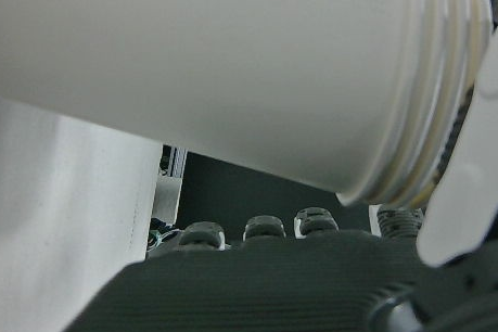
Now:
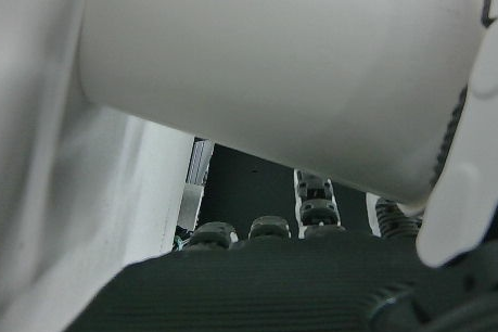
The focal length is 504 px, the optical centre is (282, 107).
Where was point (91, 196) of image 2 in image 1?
[15, 197]
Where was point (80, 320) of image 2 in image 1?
on the gripper
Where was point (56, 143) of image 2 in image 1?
out of view
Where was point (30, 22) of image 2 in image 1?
out of view
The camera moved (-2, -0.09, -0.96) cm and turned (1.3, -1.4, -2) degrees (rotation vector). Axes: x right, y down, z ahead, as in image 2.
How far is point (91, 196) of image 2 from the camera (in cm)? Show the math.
Same point in image 1: (15, 197)
Lens distortion: small
Without the rotation = (15, 197) rotated by (-1.3, 1.4, 2) degrees = (26, 199)
Disparity in x = 26 - 91 = -65 px
Pixels from centre = 26 - 282 = -256 px
Depth = (focal length * move right - pixels from centre * move ahead) / disparity = (504 * (-2) - (-256) * (-0.96)) / (-65) = (-1008 - 245.76) / (-65) = -1253.76 / (-65) = 19.3 cm
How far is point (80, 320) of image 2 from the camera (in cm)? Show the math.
Same point in image 1: it moves with the camera, so can't triangulate
Depth by eye ≈ 8.0 cm
